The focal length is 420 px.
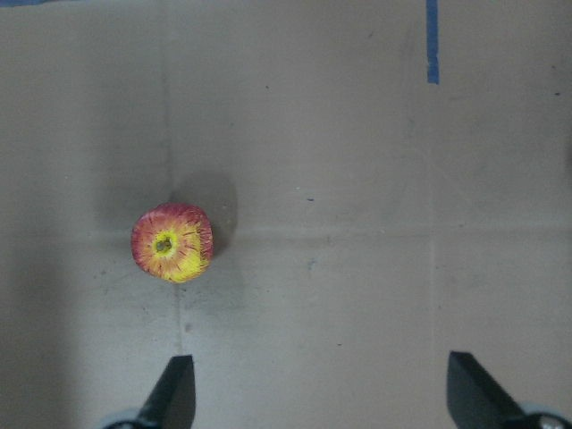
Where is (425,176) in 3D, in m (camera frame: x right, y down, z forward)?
(0.127, -0.036, 0.379)

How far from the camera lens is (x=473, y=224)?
379 mm

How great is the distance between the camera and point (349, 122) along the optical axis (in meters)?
0.381

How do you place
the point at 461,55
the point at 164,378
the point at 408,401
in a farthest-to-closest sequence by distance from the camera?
the point at 408,401
the point at 461,55
the point at 164,378

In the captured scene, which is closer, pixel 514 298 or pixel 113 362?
pixel 514 298

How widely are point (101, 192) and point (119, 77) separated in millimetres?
112

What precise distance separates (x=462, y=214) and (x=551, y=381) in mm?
178

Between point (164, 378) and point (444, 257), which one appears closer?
point (164, 378)

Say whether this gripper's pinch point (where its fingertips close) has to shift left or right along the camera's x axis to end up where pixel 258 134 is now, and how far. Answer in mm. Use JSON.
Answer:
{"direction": "left", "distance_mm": 39}

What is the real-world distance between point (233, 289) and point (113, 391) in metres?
0.161

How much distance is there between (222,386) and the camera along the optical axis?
1.336 feet

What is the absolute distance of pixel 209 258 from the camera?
37.2 centimetres

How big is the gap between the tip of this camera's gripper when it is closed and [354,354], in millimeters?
252

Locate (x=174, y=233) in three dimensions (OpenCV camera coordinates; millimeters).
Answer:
(-92, 15, 339)

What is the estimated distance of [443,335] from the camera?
38.8 cm

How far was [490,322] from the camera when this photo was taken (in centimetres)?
38.4

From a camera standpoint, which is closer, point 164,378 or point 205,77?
point 164,378

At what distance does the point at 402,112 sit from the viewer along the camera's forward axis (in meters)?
0.377

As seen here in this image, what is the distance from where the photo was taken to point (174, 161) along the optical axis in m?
0.396

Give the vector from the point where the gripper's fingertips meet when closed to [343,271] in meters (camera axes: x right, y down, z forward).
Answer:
(0.041, -0.006, 0.231)

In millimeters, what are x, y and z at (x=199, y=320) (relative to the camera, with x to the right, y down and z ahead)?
(-85, 102, 404)

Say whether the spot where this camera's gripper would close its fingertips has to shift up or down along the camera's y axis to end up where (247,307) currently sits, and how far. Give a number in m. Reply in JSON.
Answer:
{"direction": "down", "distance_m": 0.031}

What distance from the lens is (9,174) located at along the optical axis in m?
0.411

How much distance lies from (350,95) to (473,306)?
225 millimetres

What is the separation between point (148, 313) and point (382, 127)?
28.5 centimetres

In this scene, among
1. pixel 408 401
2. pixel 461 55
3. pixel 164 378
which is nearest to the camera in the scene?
pixel 164 378

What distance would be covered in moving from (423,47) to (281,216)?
0.199m
